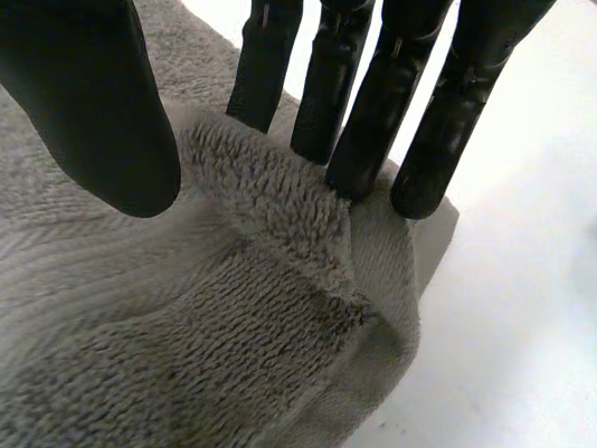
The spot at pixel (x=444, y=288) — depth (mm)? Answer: about 198 mm
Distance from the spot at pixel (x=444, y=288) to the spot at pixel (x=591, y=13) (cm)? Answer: about 46.1 cm
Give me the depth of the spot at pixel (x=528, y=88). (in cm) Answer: about 33.0 cm
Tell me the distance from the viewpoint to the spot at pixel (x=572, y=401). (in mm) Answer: about 186 mm
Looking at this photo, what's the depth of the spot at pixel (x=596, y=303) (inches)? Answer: about 8.8 in
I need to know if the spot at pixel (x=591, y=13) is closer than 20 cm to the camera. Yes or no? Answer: no
